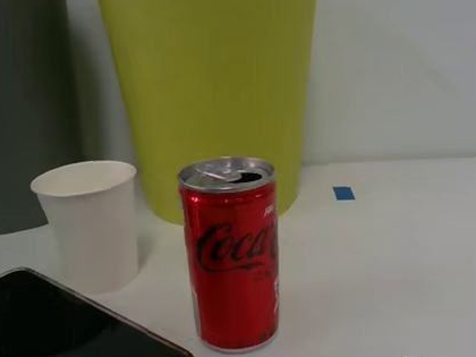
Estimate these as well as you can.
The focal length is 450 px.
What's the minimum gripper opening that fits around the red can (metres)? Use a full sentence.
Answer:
The breadth of the red can is about 0.048m.
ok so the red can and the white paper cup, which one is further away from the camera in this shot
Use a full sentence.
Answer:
Comparing how far the red can and the white paper cup are from the camera, the farther is the white paper cup.
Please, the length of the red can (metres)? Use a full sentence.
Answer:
The true length of the red can, not its pixel size, is 0.112m.
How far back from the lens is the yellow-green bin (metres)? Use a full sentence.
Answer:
The yellow-green bin has a depth from the camera of 0.332m.
